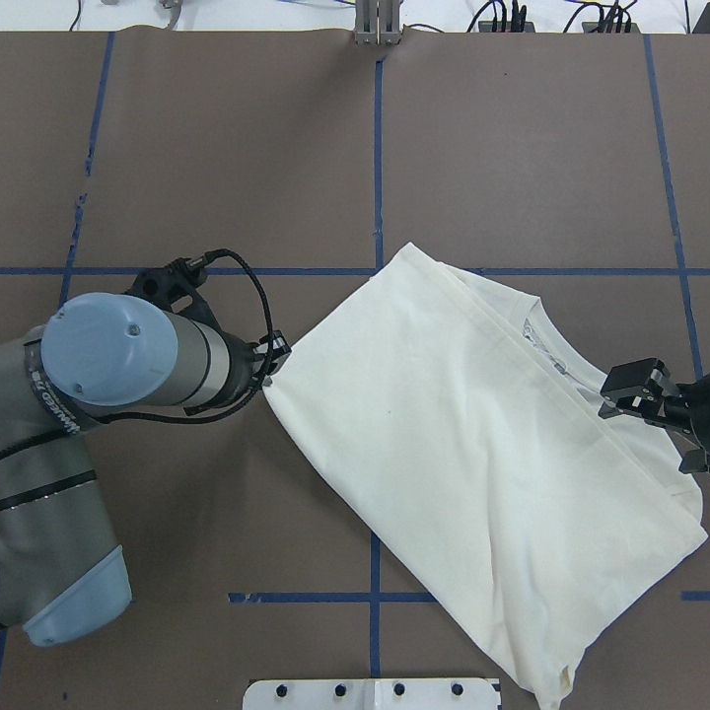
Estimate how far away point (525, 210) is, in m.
0.935
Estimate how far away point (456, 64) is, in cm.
102.4
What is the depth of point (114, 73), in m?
1.006
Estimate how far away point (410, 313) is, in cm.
86.0
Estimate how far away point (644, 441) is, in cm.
81.7
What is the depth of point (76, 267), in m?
0.895
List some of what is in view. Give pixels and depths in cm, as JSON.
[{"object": "aluminium frame post", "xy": [376, 22], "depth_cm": 99.5}]
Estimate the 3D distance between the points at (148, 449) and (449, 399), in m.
0.362
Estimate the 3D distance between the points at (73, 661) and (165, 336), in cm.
45.6
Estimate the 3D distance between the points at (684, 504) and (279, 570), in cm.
46.5
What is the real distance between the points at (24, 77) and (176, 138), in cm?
25.7
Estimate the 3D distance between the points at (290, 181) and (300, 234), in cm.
8.0
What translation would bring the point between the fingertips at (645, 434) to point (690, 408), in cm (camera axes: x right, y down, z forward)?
-0.9, -3.3, -11.8
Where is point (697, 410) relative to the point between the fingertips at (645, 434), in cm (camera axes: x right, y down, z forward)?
-0.8, -3.2, -12.9
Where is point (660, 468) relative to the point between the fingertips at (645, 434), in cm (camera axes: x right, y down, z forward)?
7.6, 5.9, 16.2
